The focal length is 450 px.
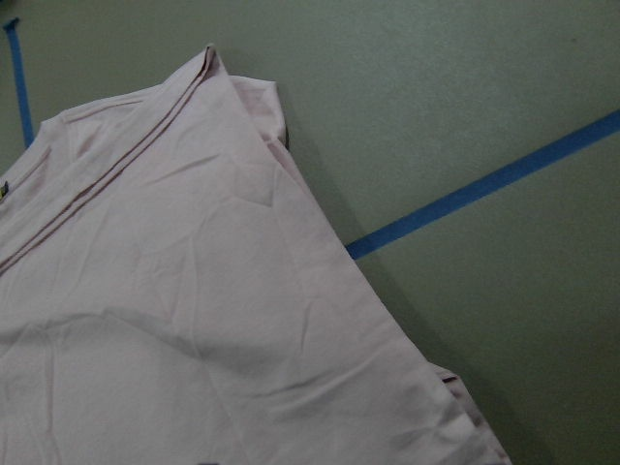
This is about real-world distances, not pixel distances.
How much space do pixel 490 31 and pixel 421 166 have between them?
0.090 metres

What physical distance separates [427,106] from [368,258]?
9.5cm

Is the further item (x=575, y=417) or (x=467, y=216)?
(x=467, y=216)

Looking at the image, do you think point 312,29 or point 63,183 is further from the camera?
point 63,183

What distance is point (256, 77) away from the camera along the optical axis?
1.006 ft

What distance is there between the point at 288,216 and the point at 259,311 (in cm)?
5.9

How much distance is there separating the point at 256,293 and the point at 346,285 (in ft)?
0.181

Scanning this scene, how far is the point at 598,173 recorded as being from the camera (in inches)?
8.72

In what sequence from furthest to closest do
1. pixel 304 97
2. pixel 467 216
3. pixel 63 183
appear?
pixel 63 183 → pixel 304 97 → pixel 467 216

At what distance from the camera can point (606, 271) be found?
0.210 metres

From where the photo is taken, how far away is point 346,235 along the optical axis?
0.256 meters

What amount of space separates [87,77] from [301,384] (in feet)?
0.980

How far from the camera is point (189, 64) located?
1.078 feet

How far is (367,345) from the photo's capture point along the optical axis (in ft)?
0.776

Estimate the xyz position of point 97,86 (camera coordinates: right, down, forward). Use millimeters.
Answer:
(-170, -115, 357)

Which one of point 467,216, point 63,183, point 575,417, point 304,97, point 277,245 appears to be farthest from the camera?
point 63,183

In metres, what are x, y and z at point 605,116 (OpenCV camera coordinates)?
(0.150, -0.058, 0.227)

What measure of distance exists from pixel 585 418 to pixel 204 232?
225 mm

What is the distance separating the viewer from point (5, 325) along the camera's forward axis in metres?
0.323

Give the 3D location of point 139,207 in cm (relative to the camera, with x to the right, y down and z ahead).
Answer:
(-11.8, -1.6, 31.0)

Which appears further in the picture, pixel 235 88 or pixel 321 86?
pixel 235 88

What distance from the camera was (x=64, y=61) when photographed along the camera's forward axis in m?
0.378

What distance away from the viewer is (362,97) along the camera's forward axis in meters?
0.276
